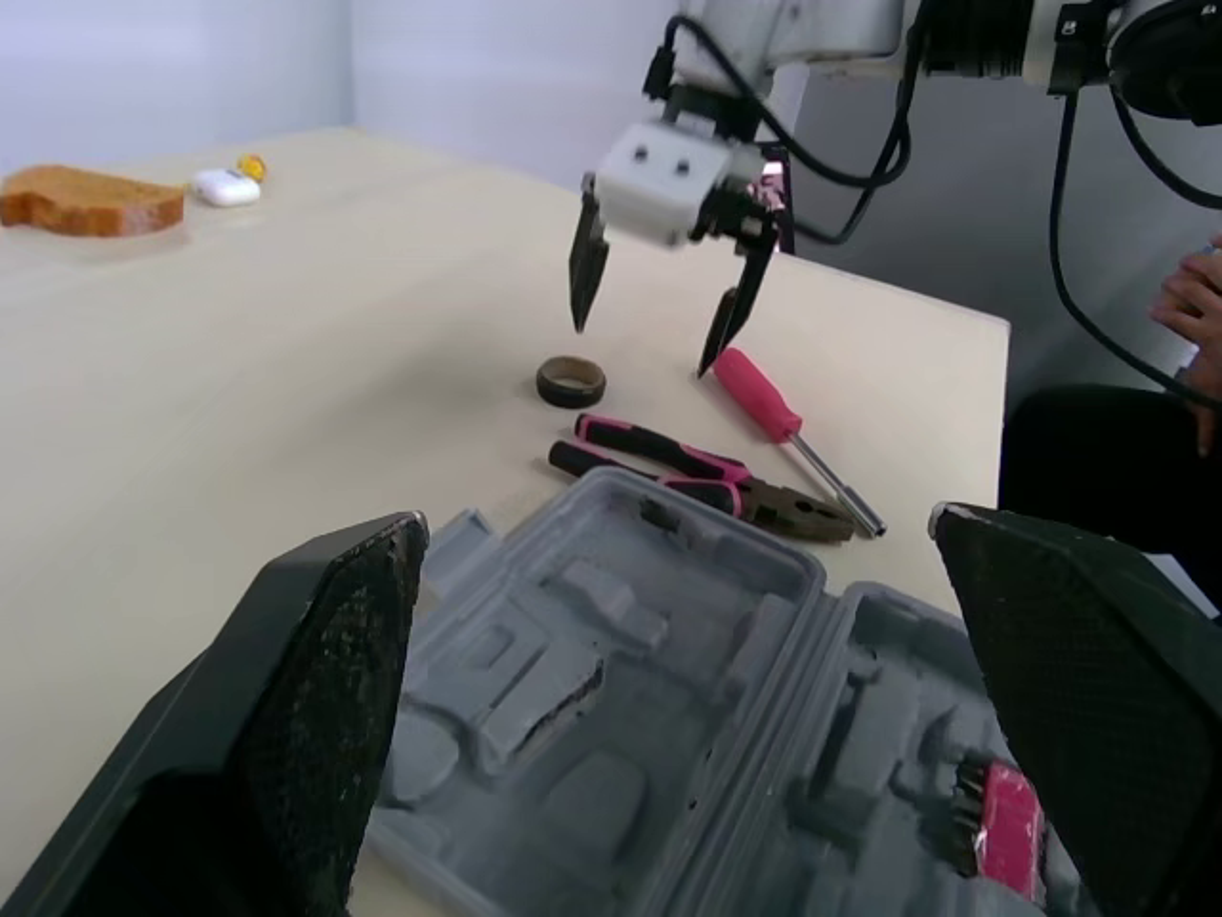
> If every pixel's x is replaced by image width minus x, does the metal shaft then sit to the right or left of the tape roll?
Left.
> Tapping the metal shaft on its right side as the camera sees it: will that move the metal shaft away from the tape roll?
No.
